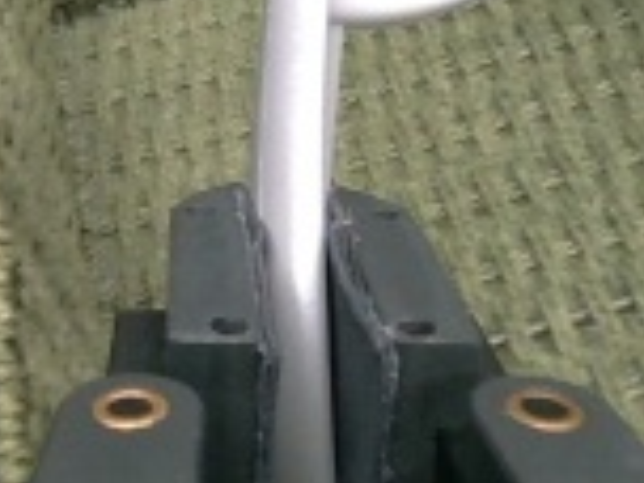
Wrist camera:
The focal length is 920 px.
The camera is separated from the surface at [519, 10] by 34.0 cm.
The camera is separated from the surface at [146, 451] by 6.7 cm.
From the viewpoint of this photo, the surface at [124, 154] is 31.6 cm away.
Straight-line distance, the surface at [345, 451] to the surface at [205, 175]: 22.7 cm.
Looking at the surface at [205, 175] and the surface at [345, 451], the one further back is the surface at [205, 175].
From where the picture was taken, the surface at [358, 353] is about 8.7 cm away.
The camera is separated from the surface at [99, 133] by 32.1 cm.
